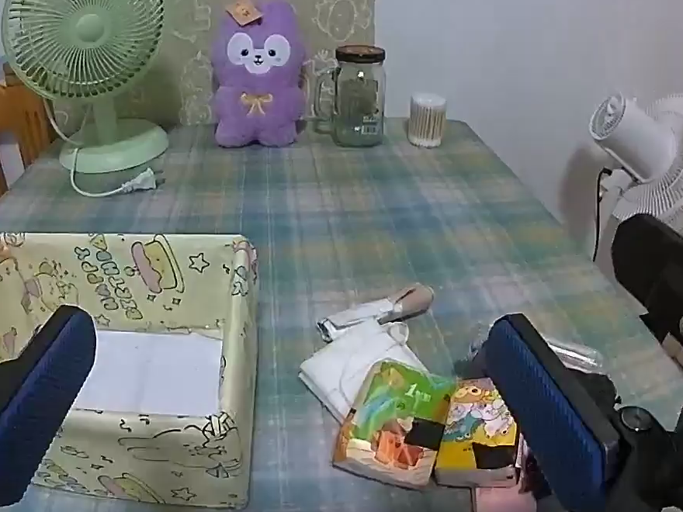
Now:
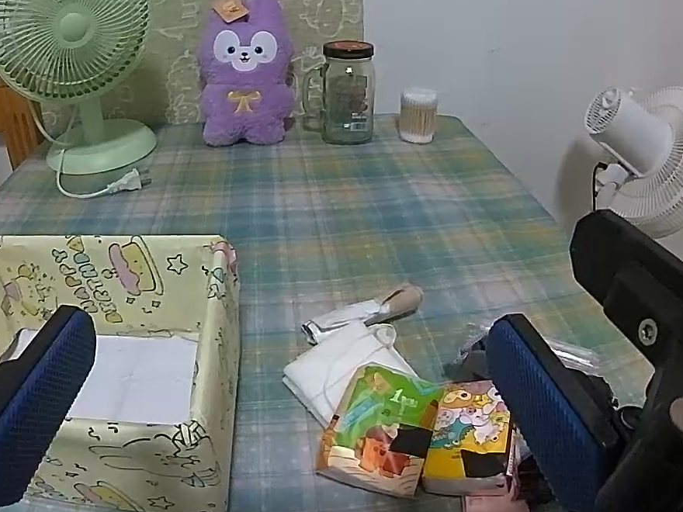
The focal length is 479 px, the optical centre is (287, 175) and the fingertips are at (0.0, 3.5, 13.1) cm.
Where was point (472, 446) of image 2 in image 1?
[483, 439]
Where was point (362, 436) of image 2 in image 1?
[378, 429]
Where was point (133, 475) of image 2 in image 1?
[158, 467]
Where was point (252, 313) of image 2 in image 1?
[268, 311]
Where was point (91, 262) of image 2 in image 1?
[113, 260]
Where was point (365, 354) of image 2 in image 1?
[379, 350]
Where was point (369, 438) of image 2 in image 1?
[385, 431]
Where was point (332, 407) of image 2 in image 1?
[348, 401]
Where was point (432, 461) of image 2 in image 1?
[445, 454]
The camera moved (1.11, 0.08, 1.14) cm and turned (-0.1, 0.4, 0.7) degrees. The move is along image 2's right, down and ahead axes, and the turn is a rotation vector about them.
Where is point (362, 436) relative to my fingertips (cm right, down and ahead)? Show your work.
Same point in image 1: (378, 429)
Lens distortion: too large to triangulate
Depth by eye ≈ 23.7 cm
Right of the camera ≈ 4.2 cm
Down from the camera ≈ 14.6 cm
Offset = (right, down, depth) - fingertips = (4.2, 14.6, 23.7) - (0.0, 3.5, 13.1) = (4.2, 11.1, 10.6) cm
If I closed now, would that point be between the fingertips? no
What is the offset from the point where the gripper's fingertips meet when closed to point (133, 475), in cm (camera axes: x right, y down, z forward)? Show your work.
Same point in image 1: (158, 467)
Lens distortion: too large to triangulate
Depth by eye ≈ 19.1 cm
Right of the camera ≈ -7.5 cm
Down from the camera ≈ 14.7 cm
Offset = (right, down, depth) - fingertips = (-7.5, 14.7, 19.1) - (0.0, 3.5, 13.1) = (-7.5, 11.2, 6.0) cm
If I closed now, would that point be between the fingertips? no
